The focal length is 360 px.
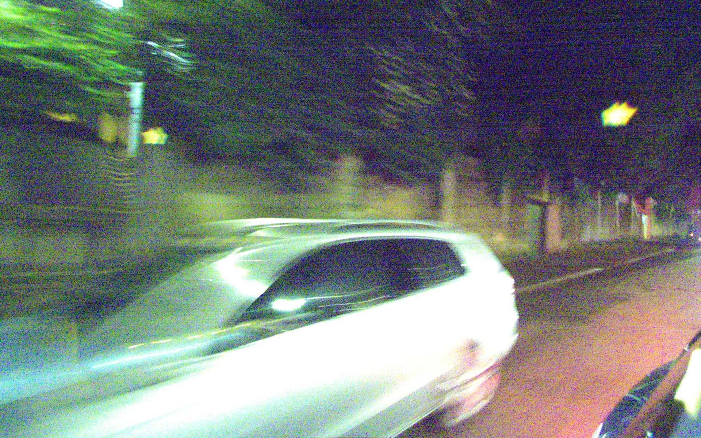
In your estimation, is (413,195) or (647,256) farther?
(647,256)

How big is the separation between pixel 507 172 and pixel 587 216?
29.0 ft

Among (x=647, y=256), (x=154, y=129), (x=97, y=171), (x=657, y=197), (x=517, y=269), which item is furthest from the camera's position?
(x=657, y=197)

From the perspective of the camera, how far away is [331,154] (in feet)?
24.0

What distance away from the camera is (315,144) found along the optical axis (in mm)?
6659

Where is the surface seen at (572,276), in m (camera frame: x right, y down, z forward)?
(5.93, 1.54, 9.48)

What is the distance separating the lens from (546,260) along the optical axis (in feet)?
39.8

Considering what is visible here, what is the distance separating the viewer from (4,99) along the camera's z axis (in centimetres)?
444

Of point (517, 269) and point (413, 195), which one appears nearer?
point (413, 195)

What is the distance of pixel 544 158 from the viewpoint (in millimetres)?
16042

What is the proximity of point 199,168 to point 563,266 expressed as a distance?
34.1ft

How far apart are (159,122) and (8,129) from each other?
11.7ft

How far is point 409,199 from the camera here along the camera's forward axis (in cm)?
878

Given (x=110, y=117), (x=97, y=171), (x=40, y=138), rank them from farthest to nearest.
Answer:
(x=97, y=171) → (x=40, y=138) → (x=110, y=117)

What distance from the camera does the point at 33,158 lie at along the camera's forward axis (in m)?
6.72

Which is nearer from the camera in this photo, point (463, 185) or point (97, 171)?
point (97, 171)

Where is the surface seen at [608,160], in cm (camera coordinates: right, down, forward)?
(1355, -268, 1867)

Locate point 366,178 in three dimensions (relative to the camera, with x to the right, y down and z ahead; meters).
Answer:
(0.45, -0.76, 7.87)

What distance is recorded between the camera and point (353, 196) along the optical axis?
25.0 ft

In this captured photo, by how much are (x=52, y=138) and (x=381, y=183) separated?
656 cm

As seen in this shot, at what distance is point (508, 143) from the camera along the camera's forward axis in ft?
36.4

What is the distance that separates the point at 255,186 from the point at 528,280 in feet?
21.2

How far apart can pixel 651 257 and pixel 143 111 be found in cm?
1832
